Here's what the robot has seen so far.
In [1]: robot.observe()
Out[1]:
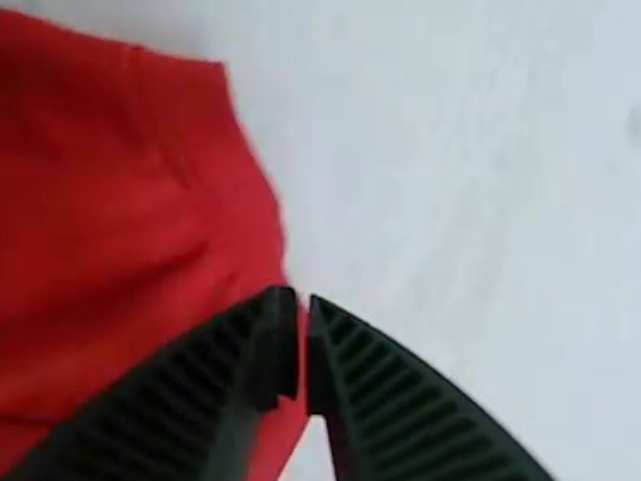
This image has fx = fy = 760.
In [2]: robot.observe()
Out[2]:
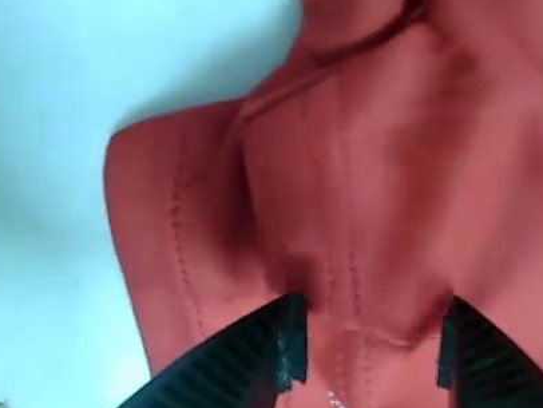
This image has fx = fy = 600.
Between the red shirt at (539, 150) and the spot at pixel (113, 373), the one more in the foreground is the red shirt at (539, 150).
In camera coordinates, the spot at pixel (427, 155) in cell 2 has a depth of 0.118 metres.
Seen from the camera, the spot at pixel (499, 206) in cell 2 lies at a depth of 0.124 metres.
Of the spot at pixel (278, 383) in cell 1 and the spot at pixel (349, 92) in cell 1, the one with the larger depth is the spot at pixel (349, 92) in cell 1.
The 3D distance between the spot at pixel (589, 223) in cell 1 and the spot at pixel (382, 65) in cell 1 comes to 0.071 metres.
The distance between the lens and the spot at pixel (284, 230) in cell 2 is 0.125 metres.
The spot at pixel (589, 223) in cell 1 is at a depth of 0.206 metres.
